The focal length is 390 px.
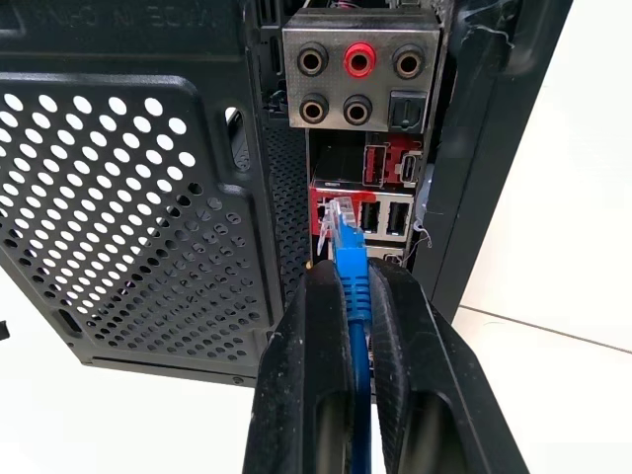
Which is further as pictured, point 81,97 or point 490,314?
point 490,314

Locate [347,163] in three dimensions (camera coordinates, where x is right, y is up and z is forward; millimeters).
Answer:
(12, 25, 132)

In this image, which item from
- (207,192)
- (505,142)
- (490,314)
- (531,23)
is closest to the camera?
(531,23)

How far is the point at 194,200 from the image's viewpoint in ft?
0.43

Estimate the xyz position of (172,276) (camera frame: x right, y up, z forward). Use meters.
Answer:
(-0.057, -0.016, 0.159)

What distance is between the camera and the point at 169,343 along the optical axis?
193mm

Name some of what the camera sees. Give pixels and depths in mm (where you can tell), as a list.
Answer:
- blue ethernet cable (359,395)
- port (323,207): 132 mm

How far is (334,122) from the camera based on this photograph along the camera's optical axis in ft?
0.36

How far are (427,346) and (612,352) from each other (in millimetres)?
224

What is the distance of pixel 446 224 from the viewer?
0.13 metres

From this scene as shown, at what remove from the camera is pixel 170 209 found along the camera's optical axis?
0.13m

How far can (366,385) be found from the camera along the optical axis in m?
0.07

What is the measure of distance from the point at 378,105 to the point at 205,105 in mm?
47

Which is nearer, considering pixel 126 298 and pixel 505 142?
pixel 505 142

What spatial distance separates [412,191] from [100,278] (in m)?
0.13

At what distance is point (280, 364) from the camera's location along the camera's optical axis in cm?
6.4

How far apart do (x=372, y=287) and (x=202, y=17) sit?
7.4cm

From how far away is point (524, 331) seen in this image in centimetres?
23.2
